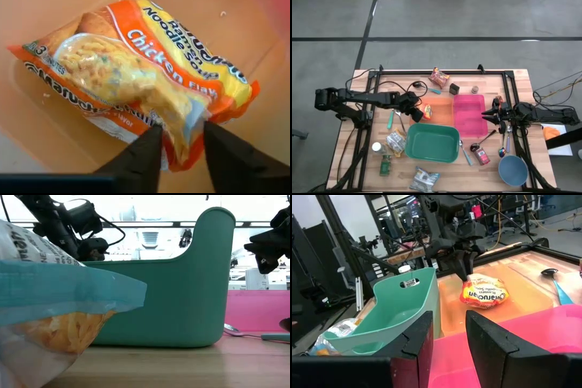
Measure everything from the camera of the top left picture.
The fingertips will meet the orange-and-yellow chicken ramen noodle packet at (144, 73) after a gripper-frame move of 2.0 cm left, 3.1 cm up and 0.2 cm back.
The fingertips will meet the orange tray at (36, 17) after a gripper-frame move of 10.3 cm left, 5.8 cm up and 6.0 cm forward.
